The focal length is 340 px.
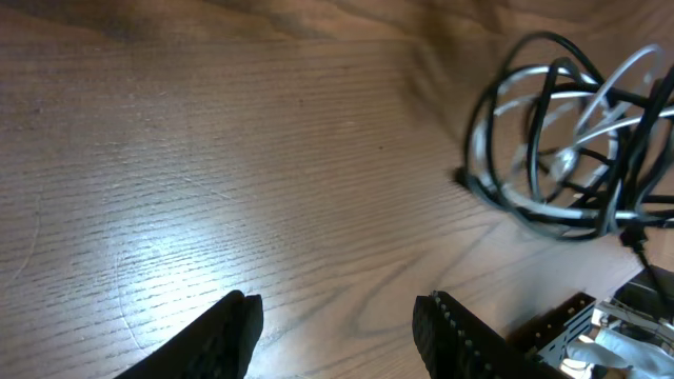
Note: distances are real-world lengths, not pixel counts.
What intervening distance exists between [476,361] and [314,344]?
230mm

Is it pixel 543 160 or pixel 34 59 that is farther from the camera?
pixel 543 160

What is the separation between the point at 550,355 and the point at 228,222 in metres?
0.509

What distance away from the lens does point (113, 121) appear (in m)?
0.162

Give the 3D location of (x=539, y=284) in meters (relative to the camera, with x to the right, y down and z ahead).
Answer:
(0.275, 0.130, 0.466)

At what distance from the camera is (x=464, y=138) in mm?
299

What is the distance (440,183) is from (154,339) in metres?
0.240

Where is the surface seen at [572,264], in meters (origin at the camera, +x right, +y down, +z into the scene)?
(0.348, 0.112, 0.506)

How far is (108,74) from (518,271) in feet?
1.471

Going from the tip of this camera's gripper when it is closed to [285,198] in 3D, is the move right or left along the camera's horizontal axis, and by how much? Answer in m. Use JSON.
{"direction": "left", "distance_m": 0.034}

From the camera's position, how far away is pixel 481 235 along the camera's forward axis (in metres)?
0.355

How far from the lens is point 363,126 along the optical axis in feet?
0.784

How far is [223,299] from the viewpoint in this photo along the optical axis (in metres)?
0.085

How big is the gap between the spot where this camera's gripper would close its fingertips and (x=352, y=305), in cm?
19.7

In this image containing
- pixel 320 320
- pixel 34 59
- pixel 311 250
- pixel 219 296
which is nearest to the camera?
pixel 34 59

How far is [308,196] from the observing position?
0.231 meters

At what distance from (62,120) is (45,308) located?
3.71 inches

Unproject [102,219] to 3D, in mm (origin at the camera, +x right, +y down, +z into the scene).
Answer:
(-119, 15, 171)

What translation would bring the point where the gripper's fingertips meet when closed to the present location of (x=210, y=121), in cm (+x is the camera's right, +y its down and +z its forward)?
(-6.9, -7.1, 8.9)

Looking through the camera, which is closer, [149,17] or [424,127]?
[149,17]

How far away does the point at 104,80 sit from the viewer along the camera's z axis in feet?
0.510

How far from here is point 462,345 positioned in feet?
0.237

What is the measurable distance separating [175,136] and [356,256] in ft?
0.514

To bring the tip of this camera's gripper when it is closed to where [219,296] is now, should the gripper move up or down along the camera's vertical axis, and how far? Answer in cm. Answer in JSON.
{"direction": "down", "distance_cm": 3.4}

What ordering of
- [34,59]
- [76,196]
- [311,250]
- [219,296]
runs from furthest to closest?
[311,250] > [219,296] > [76,196] > [34,59]

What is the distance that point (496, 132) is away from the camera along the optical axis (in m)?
0.321

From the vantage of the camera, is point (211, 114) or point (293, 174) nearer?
point (211, 114)
